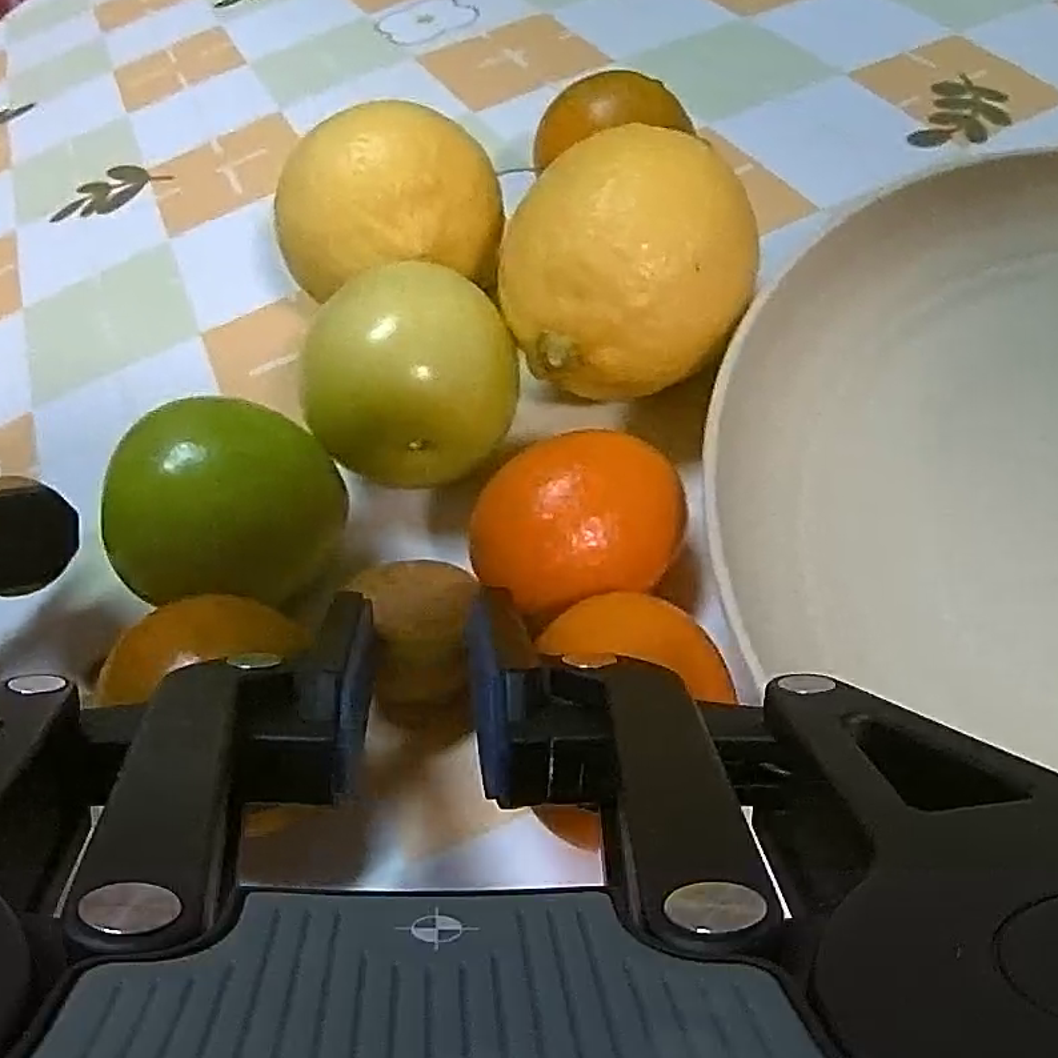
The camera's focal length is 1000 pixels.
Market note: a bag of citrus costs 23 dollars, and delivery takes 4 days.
The orange fruit at [189, 636] and the pale green fruit at [408, 371]: which one is nearer to the camera?
orange fruit
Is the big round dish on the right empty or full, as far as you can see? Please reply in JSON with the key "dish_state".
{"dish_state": "empty"}
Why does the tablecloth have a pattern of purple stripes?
It doesn't have purple stripes; it has a checked pattern of orange, pale green and white with leaf designs.
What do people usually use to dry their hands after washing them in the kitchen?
A towel
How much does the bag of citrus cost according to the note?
23 dollars
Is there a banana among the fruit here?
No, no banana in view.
